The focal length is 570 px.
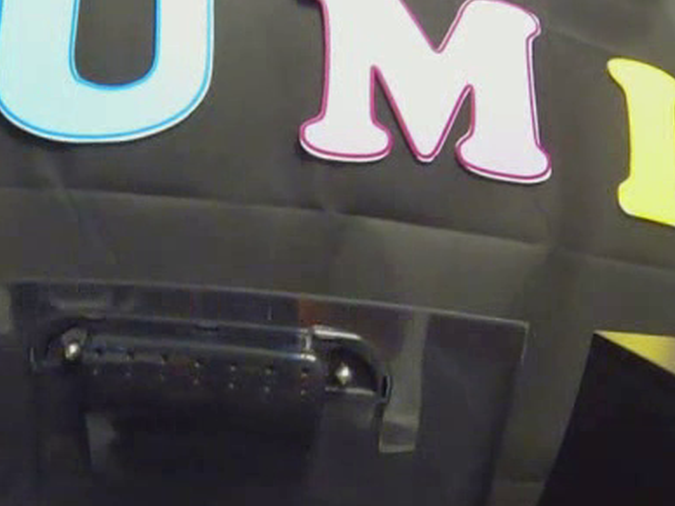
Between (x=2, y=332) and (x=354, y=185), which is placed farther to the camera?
(x=354, y=185)

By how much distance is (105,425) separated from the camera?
277mm

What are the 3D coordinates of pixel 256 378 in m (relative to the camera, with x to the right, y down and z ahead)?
(-0.040, 0.074, 0.284)

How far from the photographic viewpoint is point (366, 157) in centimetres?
70.4

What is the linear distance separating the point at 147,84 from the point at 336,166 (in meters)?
0.255

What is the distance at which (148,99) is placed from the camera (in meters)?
0.639

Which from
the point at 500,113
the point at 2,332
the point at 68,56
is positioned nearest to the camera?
the point at 2,332

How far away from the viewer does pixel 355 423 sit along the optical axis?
0.963 ft

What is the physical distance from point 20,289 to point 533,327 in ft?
2.211

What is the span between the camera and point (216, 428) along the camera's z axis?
0.932ft

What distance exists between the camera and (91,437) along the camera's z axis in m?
0.276

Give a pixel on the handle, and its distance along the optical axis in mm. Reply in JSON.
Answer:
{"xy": [209, 348], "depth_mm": 283}

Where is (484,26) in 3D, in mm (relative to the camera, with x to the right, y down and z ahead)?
(230, -370, 744)

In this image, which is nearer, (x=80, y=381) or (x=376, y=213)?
(x=80, y=381)

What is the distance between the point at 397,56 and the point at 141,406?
0.614m

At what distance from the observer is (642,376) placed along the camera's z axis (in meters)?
0.249

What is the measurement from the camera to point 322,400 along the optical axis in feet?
0.952

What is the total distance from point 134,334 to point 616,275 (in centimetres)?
75.0
